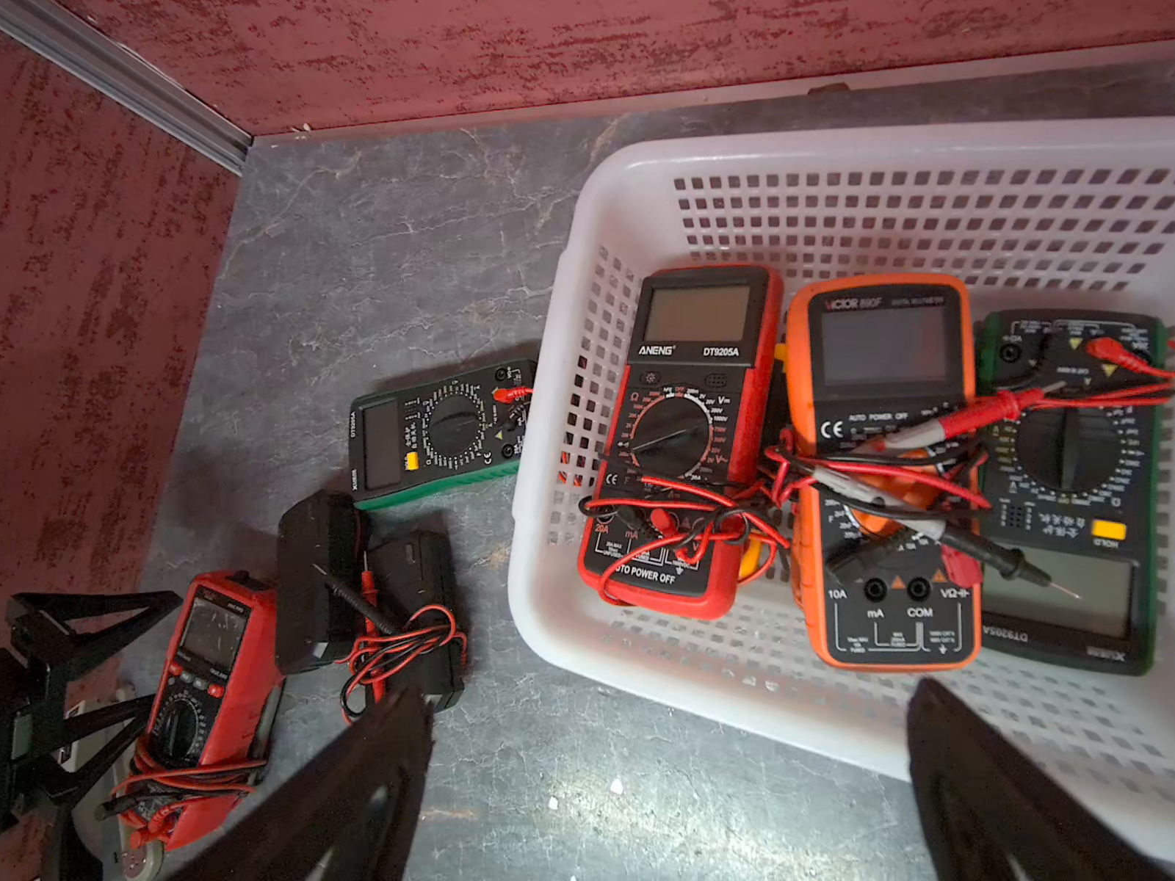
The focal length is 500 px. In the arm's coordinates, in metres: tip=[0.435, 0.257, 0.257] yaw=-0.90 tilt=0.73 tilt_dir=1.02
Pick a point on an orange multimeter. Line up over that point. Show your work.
Orange multimeter: at (876, 332)
Spot straight below the gripper: (770, 596)
Gap right in the picture ≈ 0.062 m
Gap up in the picture ≈ 0.121 m
Picture right, in the arm's axes = (cos(yaw), sin(yaw)) = (cos(-0.90), sin(-0.90)) = (0.622, -0.783)
Picture up, in the arm's axes = (-sin(yaw), cos(yaw)) = (0.783, 0.622)
Move = gap right × picture right + gap up × picture up = 0.062 × (0.622, -0.783) + 0.121 × (0.783, 0.622) = (0.133, 0.027) m
Goal = tip + move = (0.435, 0.257) + (0.133, 0.027) = (0.568, 0.284) m
Length of the move = √(0.133² + 0.027²) = 0.136 m
Lined up before the move (within 0.02 m)? 0.136 ≥ 0.02, so no
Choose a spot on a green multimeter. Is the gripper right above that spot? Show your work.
Green multimeter: at (435, 435)
Spot straight below the gripper: (770, 596)
Gap right in the picture ≈ -0.245 m
Gap up in the picture ≈ 0.104 m
Picture right, in the arm's axes = (cos(yaw), sin(yaw)) = (cos(-0.90), sin(-0.90)) = (0.622, -0.783)
Picture up, in the arm's axes = (-sin(yaw), cos(yaw)) = (0.783, 0.622)
Move = gap right × picture right + gap up × picture up = -0.245 × (0.622, -0.783) + 0.104 × (0.783, 0.622) = (-0.071, 0.257) m
Goal = tip + move = (0.435, 0.257) + (-0.071, 0.257) = (0.364, 0.514) m
Length of the move = √((-0.071)² + 0.257²) = 0.267 m
Lined up (within 0.02 m)? 0.267 ≥ 0.02, so no
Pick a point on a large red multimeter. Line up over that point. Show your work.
Large red multimeter: at (690, 408)
Spot straight below the gripper: (770, 596)
Gap right in the picture ≈ -0.032 m
Gap up in the picture ≈ 0.098 m
Picture right, in the arm's axes = (cos(yaw), sin(yaw)) = (cos(-0.90), sin(-0.90)) = (0.622, -0.783)
Picture up, in the arm's axes = (-sin(yaw), cos(yaw)) = (0.783, 0.622)
Move = gap right × picture right + gap up × picture up = -0.032 × (0.622, -0.783) + 0.098 × (0.783, 0.622) = (0.057, 0.086) m
Goal = tip + move = (0.435, 0.257) + (0.057, 0.086) = (0.492, 0.343) m
Length of the move = √(0.057² + 0.086²) = 0.103 m
Lined up before the move (within 0.02 m)? 0.103 ≥ 0.02, so no
